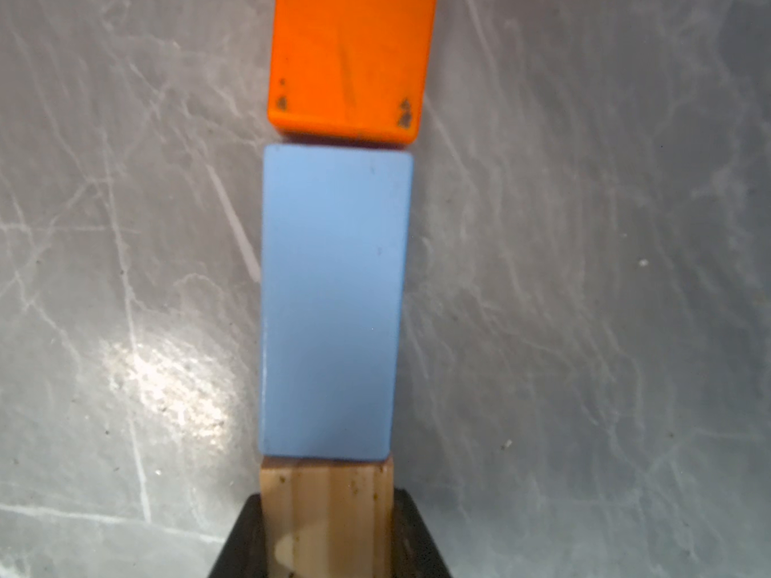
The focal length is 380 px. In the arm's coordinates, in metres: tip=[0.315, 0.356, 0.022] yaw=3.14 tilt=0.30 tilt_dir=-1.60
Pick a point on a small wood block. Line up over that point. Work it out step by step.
Small wood block: at (327, 502)
Spot straight below the gripper: (335, 514)
Gap right in the picture: about -0.002 m
Gap up in the picture: about 0.011 m
Picture right, in the arm's axes = (cos(yaw), sin(yaw)) = (cos(3.14), sin(3.14)) = (-1.000, 0.002)
Picture up, in the arm's axes = (-sin(yaw), cos(yaw)) = (-0.002, -1.000)
Move = gap right * picture right + gap up * picture up = -0.002 * (-1.000, 0.002) + 0.011 * (-0.002, -1.000) = (0.002, -0.011) m
Target = tip + move = (0.315, 0.356) + (0.002, -0.011) = (0.317, 0.345) m
Length of the move = sqrt(0.002^2 + (-0.011)^2) = 0.011 m
Lined up before the move (within 0.02 m)? 0.011 < 0.02, so yes
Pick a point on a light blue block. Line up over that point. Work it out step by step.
Light blue block: at (334, 231)
Spot straight below the gripper: (335, 514)
Gap right in the picture: about 0.000 m
Gap up in the picture: about 0.065 m
Picture right, in the arm's axes = (cos(yaw), sin(yaw)) = (cos(3.14), sin(3.14)) = (-1.000, 0.002)
Picture up, in the arm's axes = (-sin(yaw), cos(yaw)) = (-0.002, -1.000)
Move = gap right * picture right + gap up * picture up = 0.000 * (-1.000, 0.002) + 0.065 * (-0.002, -1.000) = (0.000, -0.065) m
Target = tip + move = (0.315, 0.356) + (0.000, -0.065) = (0.315, 0.291) m
Length of the move = sqrt(0.000^2 + (-0.065)^2) = 0.065 m
Lined up before the move (within 0.02 m)? 0.065 >= 0.02, so no
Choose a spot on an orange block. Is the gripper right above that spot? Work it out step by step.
Orange block: at (353, 10)
Spot straight below the gripper: (335, 514)
Gap right in the picture: about 0.003 m
Gap up in the picture: about 0.102 m
Picture right, in the arm's axes = (cos(yaw), sin(yaw)) = (cos(3.14), sin(3.14)) = (-1.000, 0.002)
Picture up, in the arm's axes = (-sin(yaw), cos(yaw)) = (-0.002, -1.000)
Move = gap right * picture right + gap up * picture up = 0.003 * (-1.000, 0.002) + 0.102 * (-0.002, -1.000) = (-0.003, -0.102) m
Target = tip + move = (0.315, 0.356) + (-0.003, -0.102) = (0.312, 0.254) m
Length of the move = sqrt((-0.003)^2 + (-0.102)^2) = 0.102 m
Lined up (within 0.02 m)? 0.102 >= 0.02, so no
